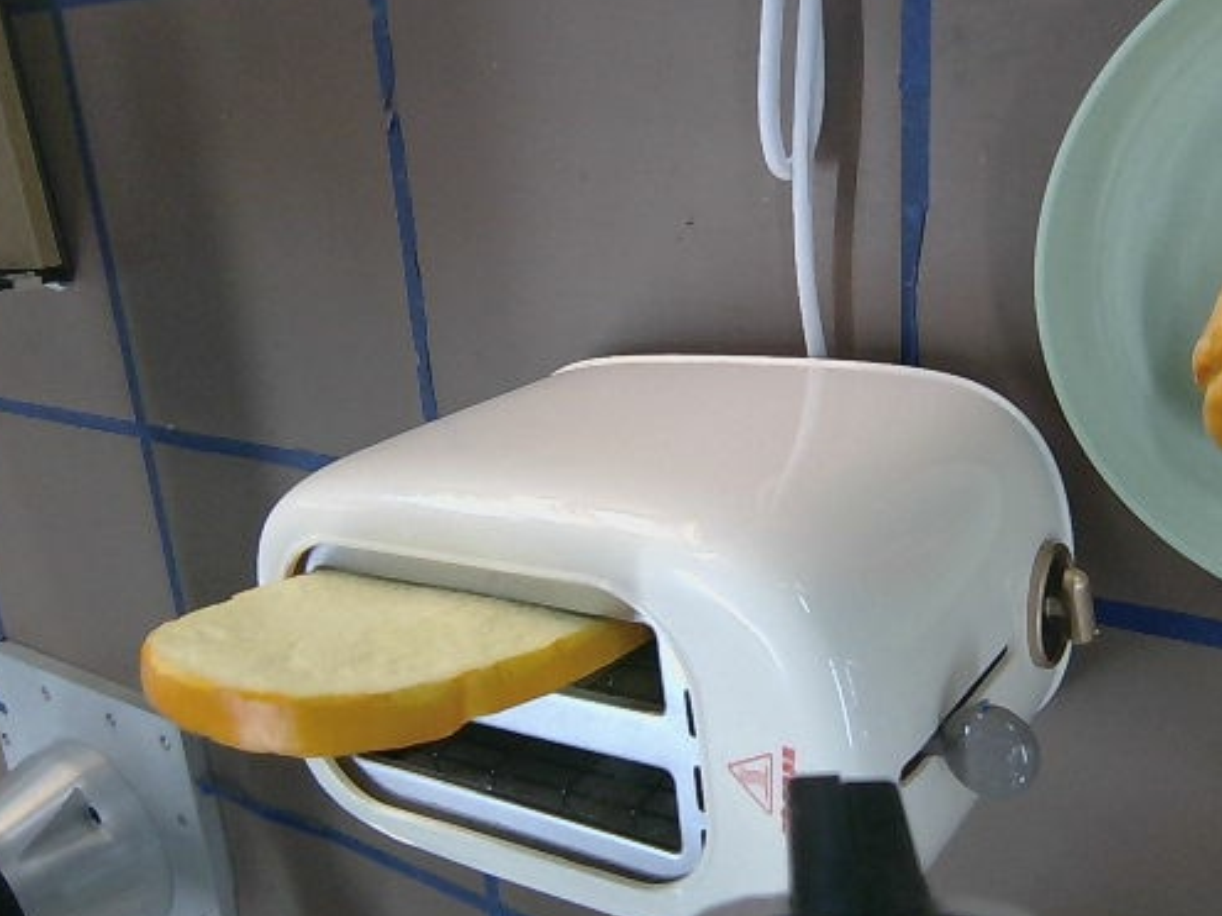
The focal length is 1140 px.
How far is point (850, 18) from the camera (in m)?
0.381
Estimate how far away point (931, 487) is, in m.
0.317
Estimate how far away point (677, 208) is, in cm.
43.7
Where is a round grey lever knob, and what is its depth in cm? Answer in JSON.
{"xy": [986, 744], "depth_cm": 27.5}
